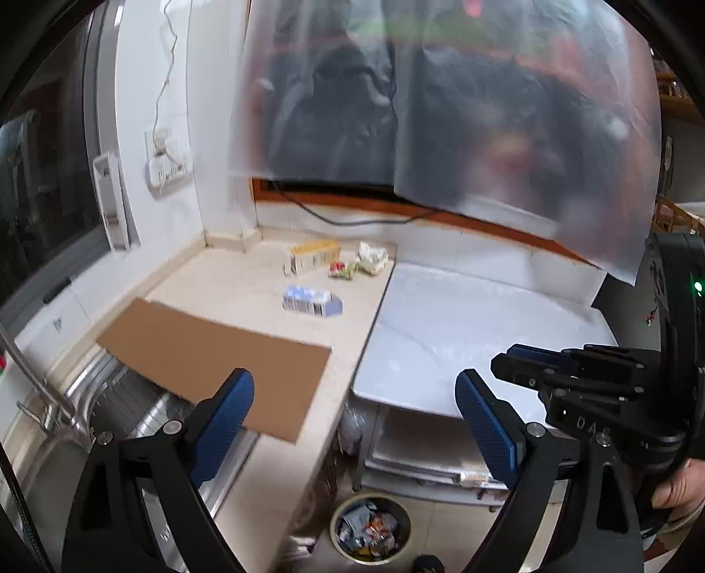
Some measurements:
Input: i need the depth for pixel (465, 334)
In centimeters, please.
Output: 48 centimeters.
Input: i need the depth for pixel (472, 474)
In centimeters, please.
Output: 52 centimeters.
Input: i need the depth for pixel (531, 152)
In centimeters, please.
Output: 39 centimeters.
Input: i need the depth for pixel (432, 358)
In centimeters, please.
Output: 43 centimeters.
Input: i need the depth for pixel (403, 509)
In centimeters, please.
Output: 61 centimeters.
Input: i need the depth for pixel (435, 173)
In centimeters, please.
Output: 46 centimeters.
